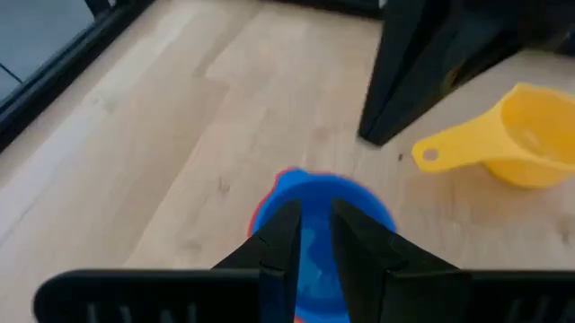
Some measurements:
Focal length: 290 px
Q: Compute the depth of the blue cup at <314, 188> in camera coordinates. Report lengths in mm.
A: About 159 millimeters
